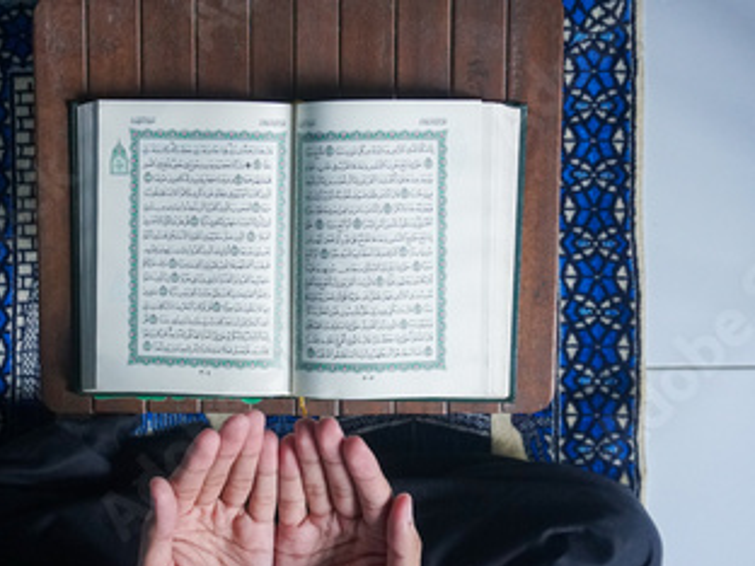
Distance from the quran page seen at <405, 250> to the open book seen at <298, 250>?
About 7.8 cm

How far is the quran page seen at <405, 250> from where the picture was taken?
About 84.2 cm

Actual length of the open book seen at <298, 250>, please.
About 32.1 cm

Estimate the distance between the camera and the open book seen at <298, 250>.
About 85.3 cm

